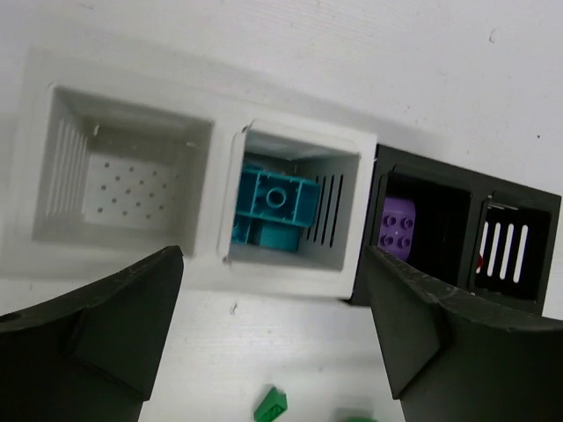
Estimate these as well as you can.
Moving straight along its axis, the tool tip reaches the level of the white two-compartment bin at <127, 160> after 11.8cm.
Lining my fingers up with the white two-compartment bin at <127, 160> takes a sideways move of 11.4cm left.
